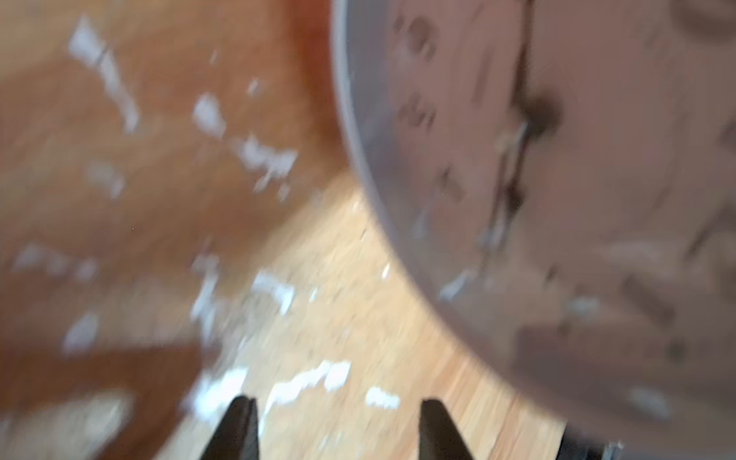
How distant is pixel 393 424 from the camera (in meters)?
0.169

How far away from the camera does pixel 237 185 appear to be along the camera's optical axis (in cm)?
11.3

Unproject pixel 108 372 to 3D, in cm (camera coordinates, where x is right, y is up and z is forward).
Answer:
(-5.3, -2.7, 9.3)

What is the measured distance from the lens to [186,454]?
108mm

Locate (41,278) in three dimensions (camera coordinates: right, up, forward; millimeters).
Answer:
(-61, -8, 83)

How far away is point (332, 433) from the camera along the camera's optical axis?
14.5 centimetres

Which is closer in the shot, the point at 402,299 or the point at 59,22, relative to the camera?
the point at 59,22

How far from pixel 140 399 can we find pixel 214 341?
1.9 cm

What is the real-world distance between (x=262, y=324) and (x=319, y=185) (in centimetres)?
4.1

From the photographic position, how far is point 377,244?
0.519ft

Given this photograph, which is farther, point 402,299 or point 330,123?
point 402,299

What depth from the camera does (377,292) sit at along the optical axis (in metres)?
0.159

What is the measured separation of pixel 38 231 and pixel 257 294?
0.053 meters

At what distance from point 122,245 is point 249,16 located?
0.205 ft

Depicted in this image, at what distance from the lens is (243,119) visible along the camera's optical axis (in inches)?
4.44

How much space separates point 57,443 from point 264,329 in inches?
1.91

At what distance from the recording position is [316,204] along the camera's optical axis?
0.442 feet

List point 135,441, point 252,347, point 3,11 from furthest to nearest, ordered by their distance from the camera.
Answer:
point 252,347, point 135,441, point 3,11

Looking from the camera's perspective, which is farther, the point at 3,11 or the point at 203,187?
the point at 203,187

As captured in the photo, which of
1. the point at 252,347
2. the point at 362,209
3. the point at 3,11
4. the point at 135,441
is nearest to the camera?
the point at 3,11

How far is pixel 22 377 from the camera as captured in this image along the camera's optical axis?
0.269 ft

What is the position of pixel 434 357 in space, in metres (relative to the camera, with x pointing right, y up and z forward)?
(0.026, -0.047, 0.189)
